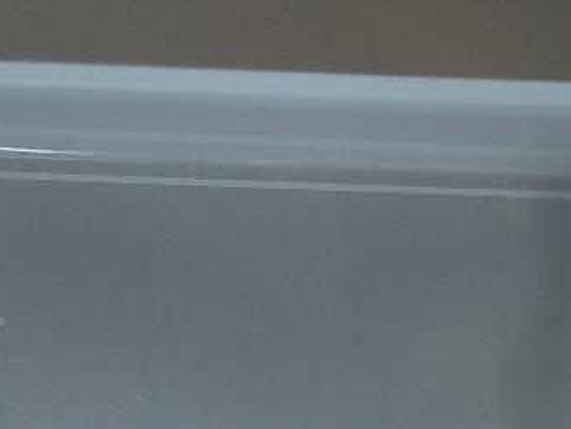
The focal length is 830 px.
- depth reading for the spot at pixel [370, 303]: 0.246 m.
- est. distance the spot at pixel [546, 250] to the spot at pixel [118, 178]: 0.130 m.
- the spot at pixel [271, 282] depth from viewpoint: 0.249 m.
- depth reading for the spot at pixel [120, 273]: 0.253 m.
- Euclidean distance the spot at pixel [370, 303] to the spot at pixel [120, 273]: 0.075 m.
